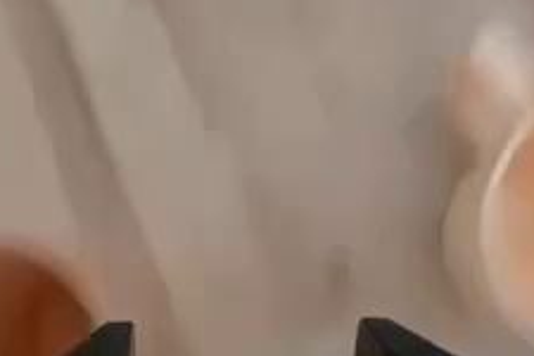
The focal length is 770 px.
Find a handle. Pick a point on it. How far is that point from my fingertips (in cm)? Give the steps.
Where the fingertips would meet: pixel (244, 349), depth ≈ 10.9 cm
Handle: pixel (494, 86), depth ≈ 24.4 cm
Forward = object depth - fingertip depth = 24.4 - 10.9 = 13.5 cm
Right of the fingertips ≈ 9.3 cm
Down from the fingertips ≈ -6.1 cm
Total distance = sqrt(forward^2 + right^2 + down^2) = sqrt(13.5^2 + 9.3^2 + (-6.1)^2) = 17.5 cm
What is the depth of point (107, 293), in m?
0.342
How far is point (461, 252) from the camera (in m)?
0.308
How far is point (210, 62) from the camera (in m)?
0.339
